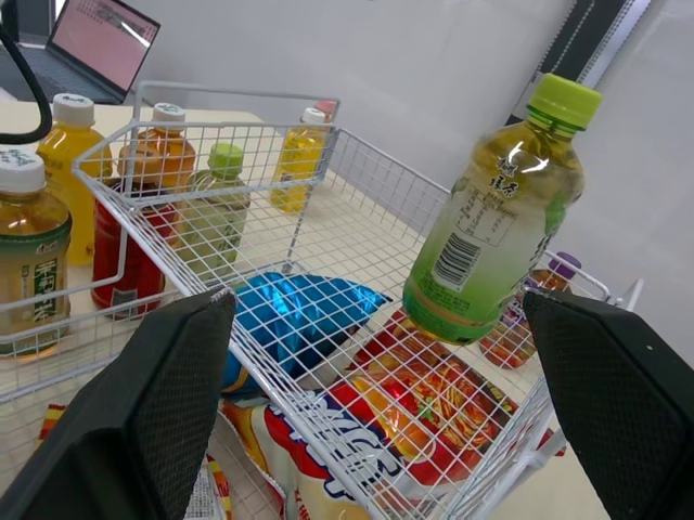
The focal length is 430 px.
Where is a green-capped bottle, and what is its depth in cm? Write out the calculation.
Position in the image: (500, 219)
Edge pixels: (437, 336), (575, 84)
Span in pixels = sqrt((575 - 437)**2 + (336 - 84)**2) = 287 px
Actual span ~ 15.3 cm
Distance from the camera = focal length * actual span / span in pixels = 430 * 15.3 / 287 = 22.9 cm
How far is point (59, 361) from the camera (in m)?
0.320
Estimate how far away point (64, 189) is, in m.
0.348
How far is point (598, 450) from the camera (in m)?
0.075
